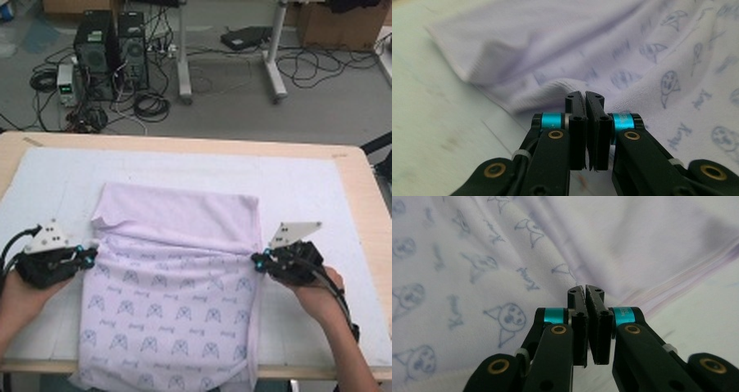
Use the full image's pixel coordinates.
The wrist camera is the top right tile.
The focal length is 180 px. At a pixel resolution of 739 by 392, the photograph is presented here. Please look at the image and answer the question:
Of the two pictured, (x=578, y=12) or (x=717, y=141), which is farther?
(x=578, y=12)

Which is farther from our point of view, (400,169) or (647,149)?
(400,169)

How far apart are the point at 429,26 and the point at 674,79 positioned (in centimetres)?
30.1

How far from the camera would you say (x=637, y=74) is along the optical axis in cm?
17.6

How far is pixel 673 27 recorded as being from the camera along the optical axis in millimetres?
217

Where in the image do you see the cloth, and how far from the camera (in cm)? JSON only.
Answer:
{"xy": [638, 49], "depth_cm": 20.0}

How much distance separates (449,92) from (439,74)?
1.15 inches

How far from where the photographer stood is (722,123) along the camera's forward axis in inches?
5.79

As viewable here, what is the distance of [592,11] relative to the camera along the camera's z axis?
237 mm

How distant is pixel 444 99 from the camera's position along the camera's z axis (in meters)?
0.166

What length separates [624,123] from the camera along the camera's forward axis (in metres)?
0.083

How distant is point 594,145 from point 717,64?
0.613 feet

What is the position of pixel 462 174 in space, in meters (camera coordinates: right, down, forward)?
(-0.075, 0.056, 0.129)

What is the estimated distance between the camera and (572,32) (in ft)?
0.676

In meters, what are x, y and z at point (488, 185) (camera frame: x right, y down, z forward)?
(-0.022, 0.025, 0.050)

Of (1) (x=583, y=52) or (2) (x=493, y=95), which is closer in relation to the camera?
(2) (x=493, y=95)

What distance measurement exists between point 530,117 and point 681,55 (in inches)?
6.42

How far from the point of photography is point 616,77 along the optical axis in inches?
6.93
